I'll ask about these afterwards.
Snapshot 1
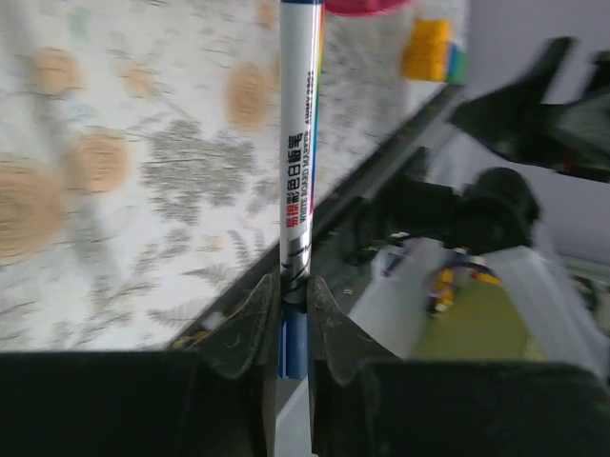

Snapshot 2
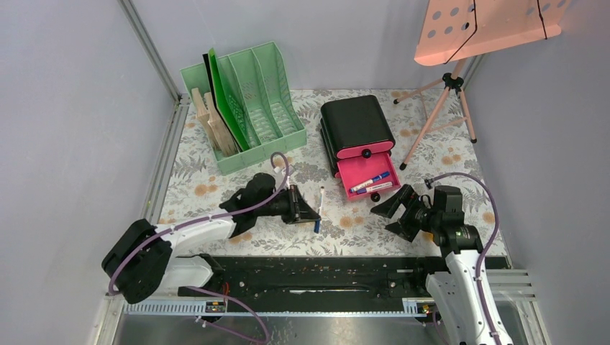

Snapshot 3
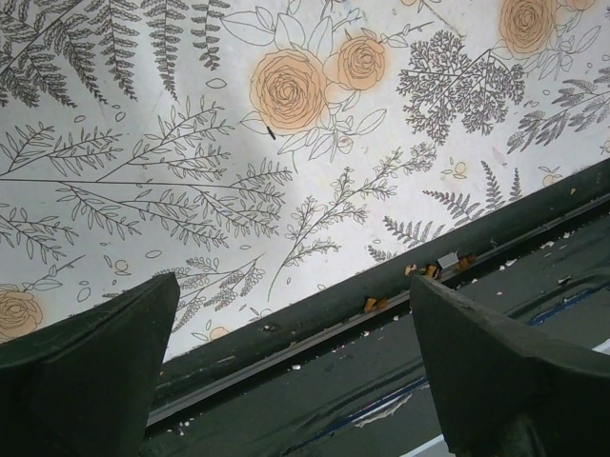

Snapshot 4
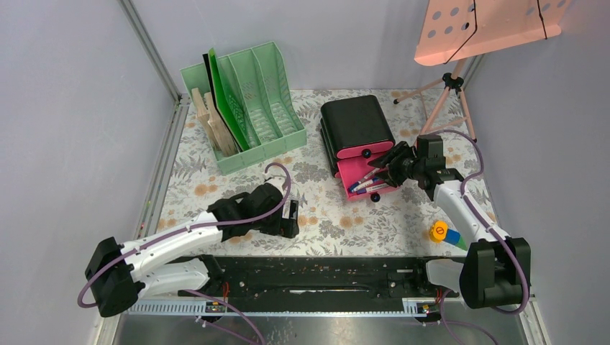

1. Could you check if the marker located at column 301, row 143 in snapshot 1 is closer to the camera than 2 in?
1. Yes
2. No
2
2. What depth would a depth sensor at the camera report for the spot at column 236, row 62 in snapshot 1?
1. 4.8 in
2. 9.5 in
2
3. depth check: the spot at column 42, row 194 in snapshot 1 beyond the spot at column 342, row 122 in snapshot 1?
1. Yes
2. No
2
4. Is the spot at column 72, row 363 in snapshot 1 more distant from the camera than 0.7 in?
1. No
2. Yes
2
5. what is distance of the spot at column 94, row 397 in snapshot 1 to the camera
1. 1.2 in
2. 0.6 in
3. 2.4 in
1
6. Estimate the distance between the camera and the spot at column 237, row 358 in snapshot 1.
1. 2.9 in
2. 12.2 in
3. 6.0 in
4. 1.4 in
1
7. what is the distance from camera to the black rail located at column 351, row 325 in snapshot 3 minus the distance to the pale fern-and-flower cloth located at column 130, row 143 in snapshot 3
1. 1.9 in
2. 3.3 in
2
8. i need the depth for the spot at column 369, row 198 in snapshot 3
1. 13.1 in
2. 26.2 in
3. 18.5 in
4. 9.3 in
4
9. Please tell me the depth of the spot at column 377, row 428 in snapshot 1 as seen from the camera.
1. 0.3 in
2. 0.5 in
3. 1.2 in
3
